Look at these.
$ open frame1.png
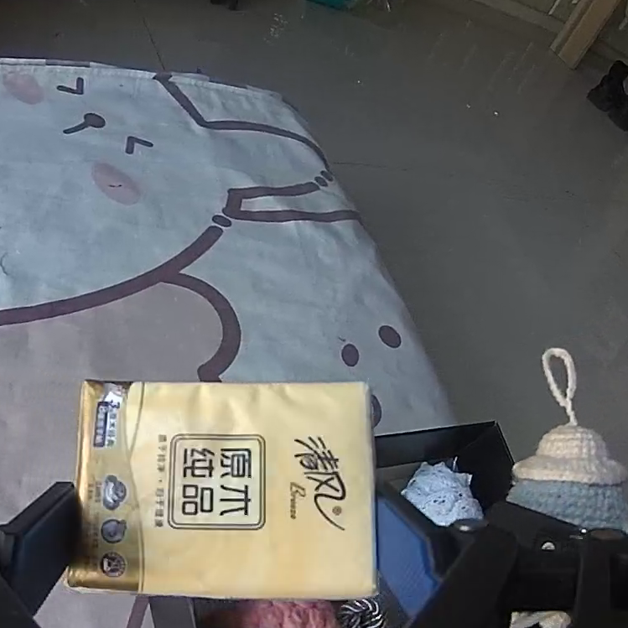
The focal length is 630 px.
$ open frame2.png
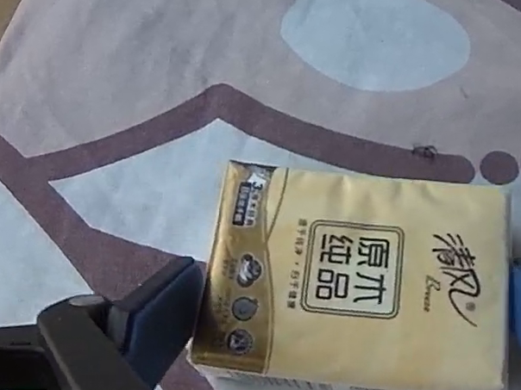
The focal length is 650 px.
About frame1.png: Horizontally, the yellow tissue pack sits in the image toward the left.
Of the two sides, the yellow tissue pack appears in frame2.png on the right.
